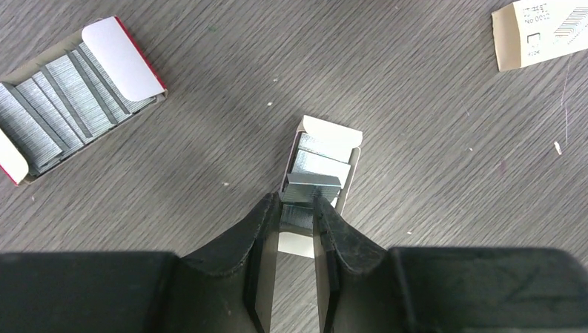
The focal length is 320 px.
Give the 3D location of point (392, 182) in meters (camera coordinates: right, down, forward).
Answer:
(0.052, 0.008, 0.168)

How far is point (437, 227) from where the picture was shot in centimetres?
17.5

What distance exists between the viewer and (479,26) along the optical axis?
16.1 centimetres

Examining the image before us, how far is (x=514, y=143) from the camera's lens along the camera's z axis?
0.568ft

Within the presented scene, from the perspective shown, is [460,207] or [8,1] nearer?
[8,1]

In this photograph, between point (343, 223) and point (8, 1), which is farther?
point (8, 1)

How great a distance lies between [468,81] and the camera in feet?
0.540

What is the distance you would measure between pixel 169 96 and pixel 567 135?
215mm

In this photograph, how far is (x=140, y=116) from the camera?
0.149 metres

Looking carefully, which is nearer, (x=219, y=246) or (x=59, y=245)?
(x=219, y=246)

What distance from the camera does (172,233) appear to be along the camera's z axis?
0.159 m

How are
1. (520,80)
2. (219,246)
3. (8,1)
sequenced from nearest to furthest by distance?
(219,246) < (8,1) < (520,80)

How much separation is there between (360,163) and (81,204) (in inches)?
5.37

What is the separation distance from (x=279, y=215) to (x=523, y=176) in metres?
0.140

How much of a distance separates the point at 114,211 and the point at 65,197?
22mm

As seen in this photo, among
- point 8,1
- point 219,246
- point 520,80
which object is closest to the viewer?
point 219,246

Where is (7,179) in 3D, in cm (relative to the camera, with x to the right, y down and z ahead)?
(-13.0, 0.6, 14.7)

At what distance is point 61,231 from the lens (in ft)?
0.500

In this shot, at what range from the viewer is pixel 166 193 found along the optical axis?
0.155 meters

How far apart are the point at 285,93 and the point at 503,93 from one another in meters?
0.117

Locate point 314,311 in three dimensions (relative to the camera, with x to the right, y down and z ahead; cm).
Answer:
(1.1, 7.9, 17.4)

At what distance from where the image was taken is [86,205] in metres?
0.152

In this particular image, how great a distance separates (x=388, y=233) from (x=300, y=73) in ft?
0.315
